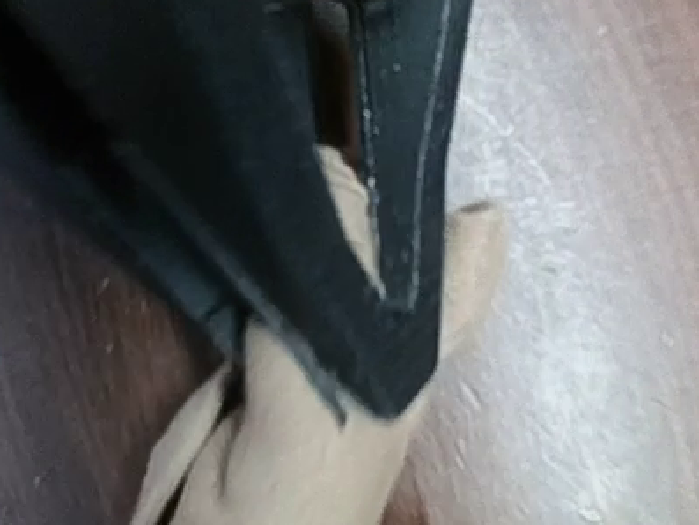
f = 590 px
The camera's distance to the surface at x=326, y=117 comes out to 0.096 meters.
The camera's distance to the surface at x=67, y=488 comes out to 0.108 meters.
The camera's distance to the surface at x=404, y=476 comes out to 0.110 meters.
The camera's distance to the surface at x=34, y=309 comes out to 0.111 meters.
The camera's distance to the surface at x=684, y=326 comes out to 0.114 meters.
